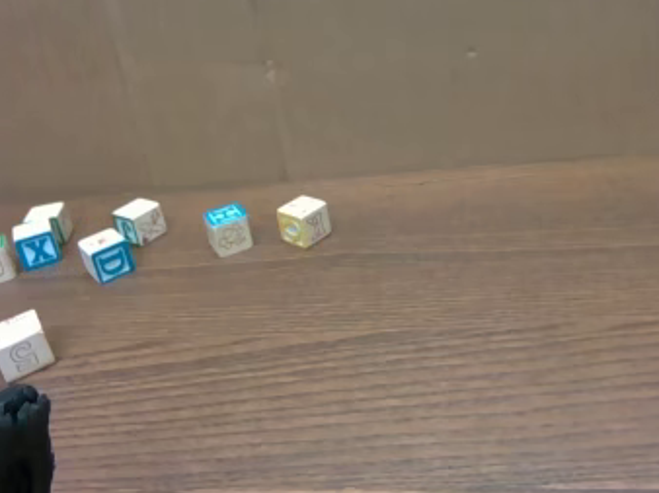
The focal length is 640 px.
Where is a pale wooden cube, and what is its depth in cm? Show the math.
Pixel: (20, 347)
Edges: (8, 320), (30, 373)
Apparent size = √((30 − 8)² + (373 − 320)²) = 57 px
Real size ≈ 3.7 cm
Depth = focal length × real size / apparent size = 640 × 3.7 / 57 = 41.5 cm
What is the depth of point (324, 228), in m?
0.528
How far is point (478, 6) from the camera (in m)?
0.564
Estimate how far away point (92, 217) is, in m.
0.632
